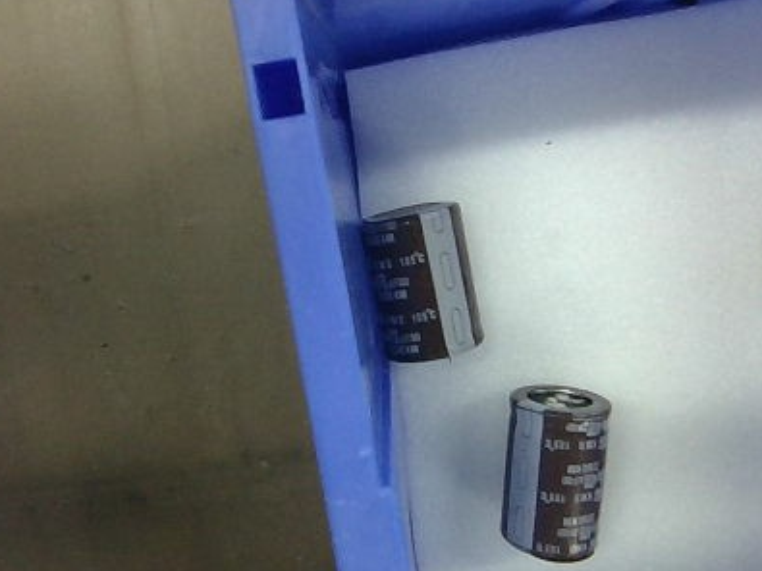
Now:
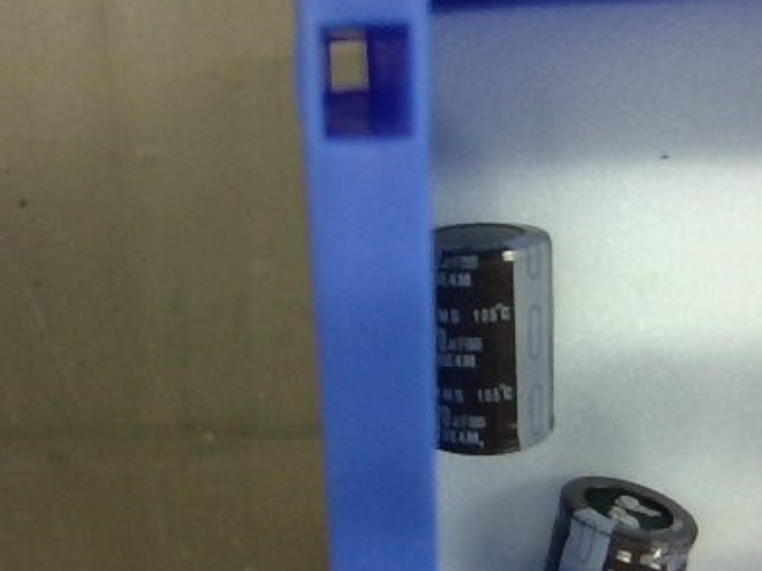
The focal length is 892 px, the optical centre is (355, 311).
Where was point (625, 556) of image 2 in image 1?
moved
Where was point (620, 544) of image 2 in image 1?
moved
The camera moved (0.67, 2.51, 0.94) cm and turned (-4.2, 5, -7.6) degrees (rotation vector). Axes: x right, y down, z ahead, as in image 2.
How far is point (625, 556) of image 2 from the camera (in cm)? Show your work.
In image 1: it moved, so can't triangulate
Estimated depth ≈ 19.3 cm
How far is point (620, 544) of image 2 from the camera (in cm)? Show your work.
In image 1: it moved, so can't triangulate
Estimated depth ≈ 19.4 cm
